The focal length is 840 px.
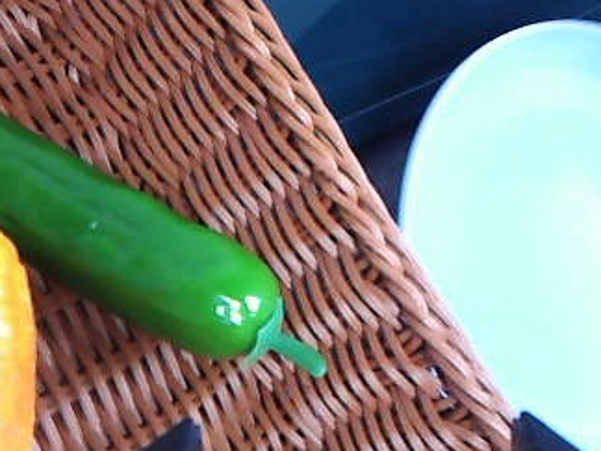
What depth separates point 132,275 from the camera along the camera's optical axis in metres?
0.219

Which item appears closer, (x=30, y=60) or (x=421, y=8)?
(x=30, y=60)

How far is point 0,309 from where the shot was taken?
0.189 metres

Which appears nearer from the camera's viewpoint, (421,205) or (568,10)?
(421,205)

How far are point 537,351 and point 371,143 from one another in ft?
0.329

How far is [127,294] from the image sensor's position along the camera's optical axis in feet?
0.724

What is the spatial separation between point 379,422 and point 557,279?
0.125 m

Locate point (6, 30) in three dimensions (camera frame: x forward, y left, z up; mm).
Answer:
(260, 87, 58)

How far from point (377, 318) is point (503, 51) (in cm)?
14.1

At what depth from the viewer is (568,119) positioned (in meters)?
0.352

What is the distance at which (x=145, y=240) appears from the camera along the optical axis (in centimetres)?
22.1

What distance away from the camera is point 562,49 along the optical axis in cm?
34.0

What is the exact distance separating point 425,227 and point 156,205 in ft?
0.373

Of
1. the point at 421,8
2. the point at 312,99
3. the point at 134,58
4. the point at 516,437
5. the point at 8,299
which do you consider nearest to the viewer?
the point at 516,437

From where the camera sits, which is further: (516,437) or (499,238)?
(499,238)

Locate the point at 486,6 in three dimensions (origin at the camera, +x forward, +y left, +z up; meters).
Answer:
(0.359, -0.080, 0.094)

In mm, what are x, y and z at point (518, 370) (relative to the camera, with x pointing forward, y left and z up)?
(306, -81, -54)

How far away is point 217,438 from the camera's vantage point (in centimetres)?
24.5

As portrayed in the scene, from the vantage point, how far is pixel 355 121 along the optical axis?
1.013ft

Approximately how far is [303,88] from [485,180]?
0.407 feet

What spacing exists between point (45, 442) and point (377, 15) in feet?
0.654

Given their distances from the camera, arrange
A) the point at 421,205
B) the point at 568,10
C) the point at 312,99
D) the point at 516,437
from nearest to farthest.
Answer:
the point at 516,437
the point at 312,99
the point at 421,205
the point at 568,10

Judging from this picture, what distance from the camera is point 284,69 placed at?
0.231 m
